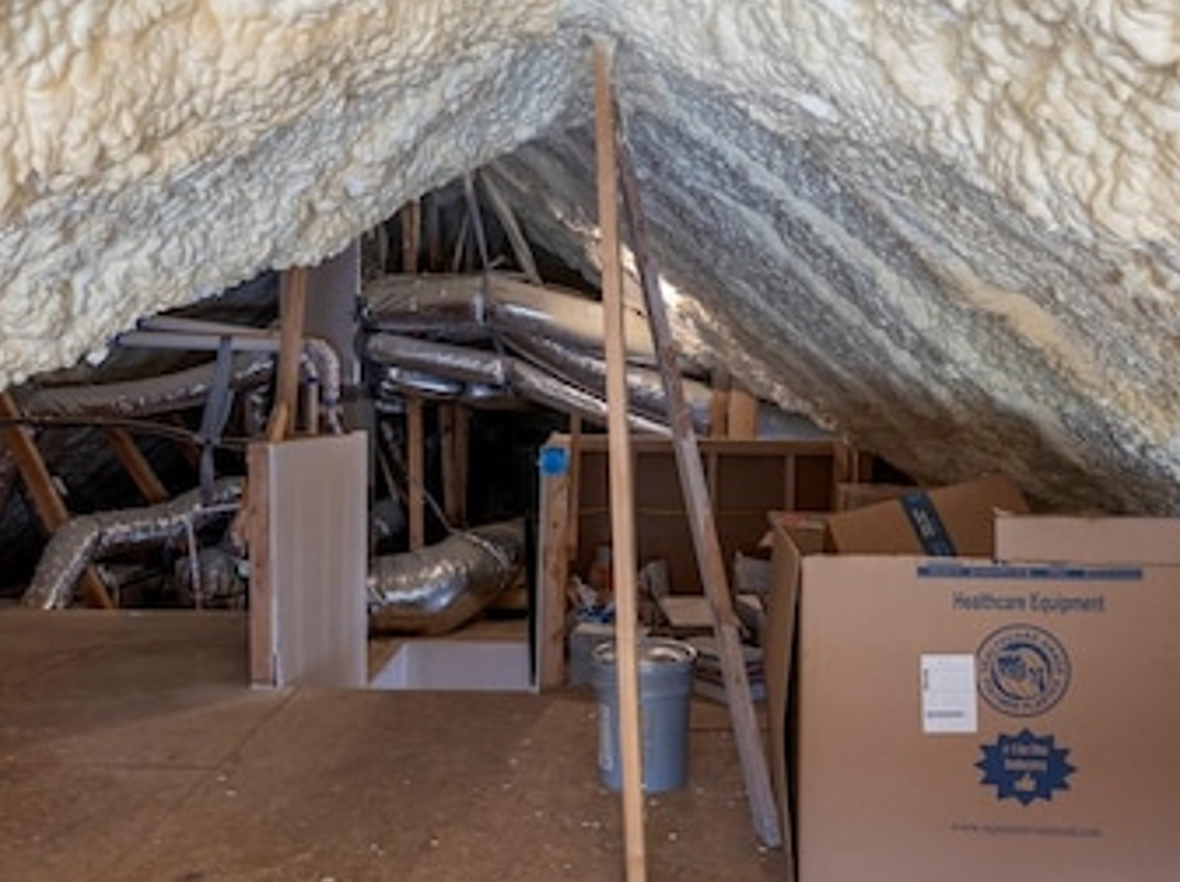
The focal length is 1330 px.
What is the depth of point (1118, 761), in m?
2.096
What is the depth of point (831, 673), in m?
2.139
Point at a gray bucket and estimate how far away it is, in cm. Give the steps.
Pixel: (653, 712)
Edge pixels: (646, 789), (653, 638)
Apparent span = sqrt((653 - 646)^2 + (789 - 638)^2) = 151 px
True span ≈ 32.4 cm
Depth = focal length * true span / apparent span = 1330 * 32.4 / 151 = 285.4 cm
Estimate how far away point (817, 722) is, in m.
2.145
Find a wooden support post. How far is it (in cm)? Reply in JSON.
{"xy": [618, 509], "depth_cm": 242.8}
